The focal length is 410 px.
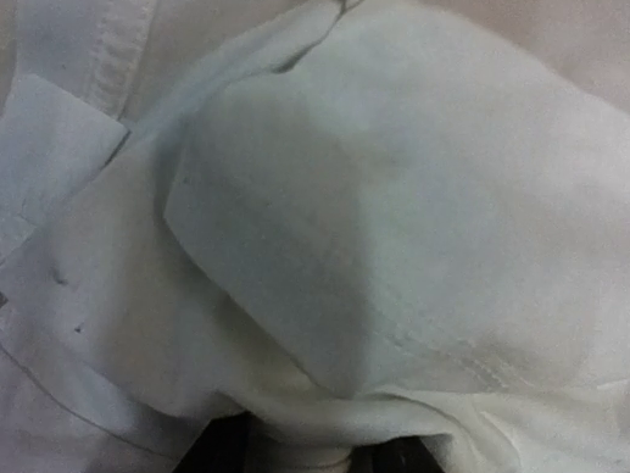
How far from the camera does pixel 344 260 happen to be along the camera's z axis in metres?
0.095

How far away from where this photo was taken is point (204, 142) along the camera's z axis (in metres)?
0.094

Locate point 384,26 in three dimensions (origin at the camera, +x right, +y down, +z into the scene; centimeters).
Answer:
(1.8, -5.4, 9.7)

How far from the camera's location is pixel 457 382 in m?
0.100

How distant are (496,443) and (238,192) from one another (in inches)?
3.88

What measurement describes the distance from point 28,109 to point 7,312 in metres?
0.060

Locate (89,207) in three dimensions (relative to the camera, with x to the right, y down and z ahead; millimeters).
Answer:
(-57, -7, 94)

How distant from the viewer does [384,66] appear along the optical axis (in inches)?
3.81

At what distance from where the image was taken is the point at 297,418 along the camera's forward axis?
8.8 cm

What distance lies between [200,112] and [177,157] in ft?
0.040

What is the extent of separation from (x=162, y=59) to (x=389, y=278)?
3.15 inches

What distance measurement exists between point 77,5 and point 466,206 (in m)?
0.122

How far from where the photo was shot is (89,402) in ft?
0.321

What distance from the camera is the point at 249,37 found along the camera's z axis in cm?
9.6

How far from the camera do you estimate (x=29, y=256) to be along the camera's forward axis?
9.5 centimetres

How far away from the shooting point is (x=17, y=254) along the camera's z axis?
0.096m

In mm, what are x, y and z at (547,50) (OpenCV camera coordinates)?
(68, -53, 99)
